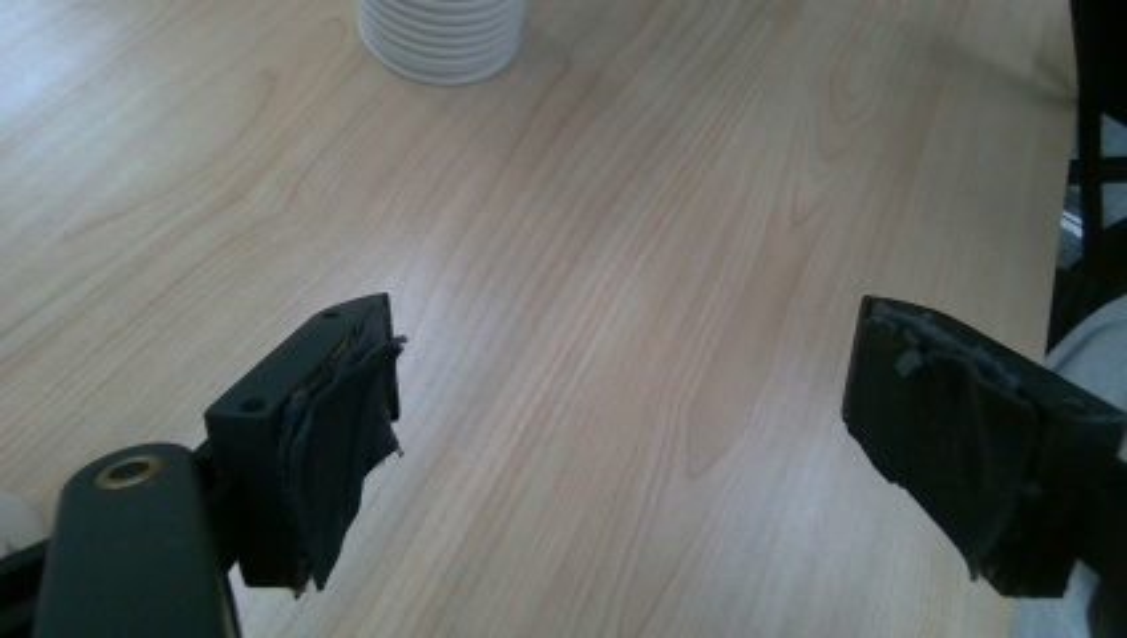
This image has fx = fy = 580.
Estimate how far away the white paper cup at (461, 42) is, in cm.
24.9
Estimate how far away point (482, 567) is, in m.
0.177
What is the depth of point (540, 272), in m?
0.223
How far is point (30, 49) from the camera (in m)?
0.218
